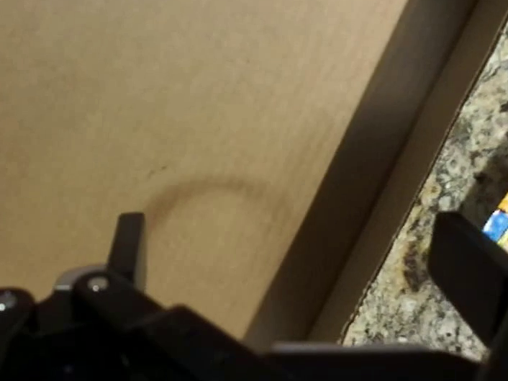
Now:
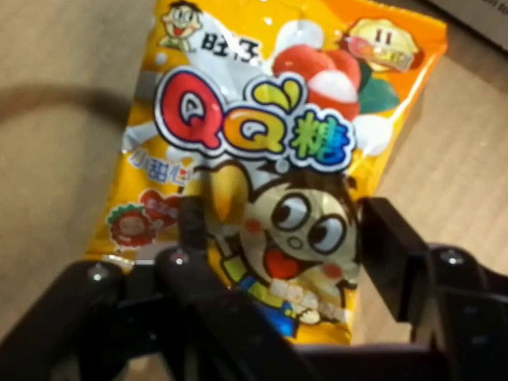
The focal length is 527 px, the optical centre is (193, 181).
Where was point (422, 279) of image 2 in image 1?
on the gripper
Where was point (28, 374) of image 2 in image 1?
on the gripper
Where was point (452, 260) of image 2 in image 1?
on the gripper
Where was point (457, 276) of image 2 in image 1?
on the gripper
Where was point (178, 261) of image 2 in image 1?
on the gripper
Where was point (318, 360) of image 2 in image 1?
on the gripper
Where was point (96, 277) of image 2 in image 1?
on the gripper
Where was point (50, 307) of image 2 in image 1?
on the gripper
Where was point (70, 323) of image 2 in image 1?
on the gripper
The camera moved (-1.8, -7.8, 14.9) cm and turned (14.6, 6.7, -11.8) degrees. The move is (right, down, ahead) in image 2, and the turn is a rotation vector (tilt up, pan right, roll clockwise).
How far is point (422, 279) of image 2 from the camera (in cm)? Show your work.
In image 1: it moves with the camera, so can't triangulate
Depth by eye: about 12.7 cm
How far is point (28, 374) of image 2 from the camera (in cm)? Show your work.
In image 1: it moves with the camera, so can't triangulate
Depth by eye: about 8.8 cm
